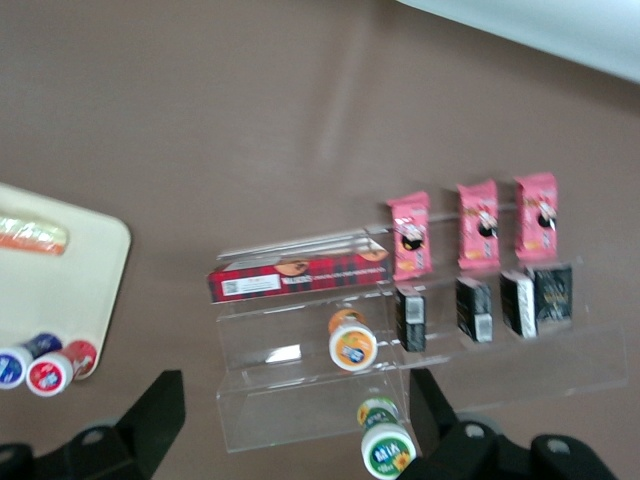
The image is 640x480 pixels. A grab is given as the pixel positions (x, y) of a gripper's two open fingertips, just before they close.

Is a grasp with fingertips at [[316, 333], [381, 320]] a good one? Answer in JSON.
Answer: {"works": true}

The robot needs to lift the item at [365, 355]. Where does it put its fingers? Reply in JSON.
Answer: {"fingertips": [[321, 349], [380, 332]]}

